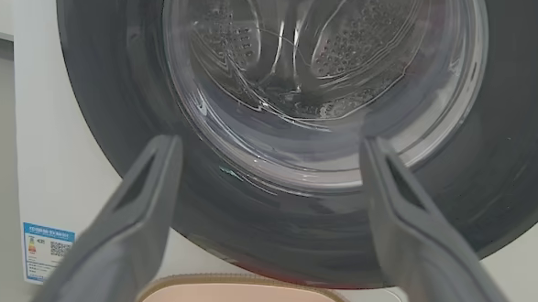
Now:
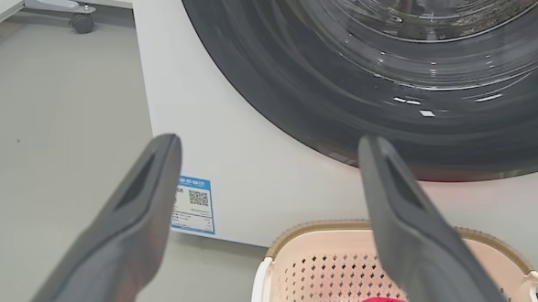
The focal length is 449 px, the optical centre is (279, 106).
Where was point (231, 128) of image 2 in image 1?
[103, 183]
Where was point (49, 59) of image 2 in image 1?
out of view
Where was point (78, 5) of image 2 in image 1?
out of view
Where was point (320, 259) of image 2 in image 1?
out of view
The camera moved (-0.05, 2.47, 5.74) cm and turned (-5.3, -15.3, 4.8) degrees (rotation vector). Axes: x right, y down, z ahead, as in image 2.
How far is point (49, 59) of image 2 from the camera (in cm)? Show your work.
Match in image 1: out of view, so can't triangulate
Depth ≈ 103.7 cm
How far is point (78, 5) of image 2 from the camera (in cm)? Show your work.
Match in image 1: out of view, so can't triangulate
Depth ≈ 116.4 cm
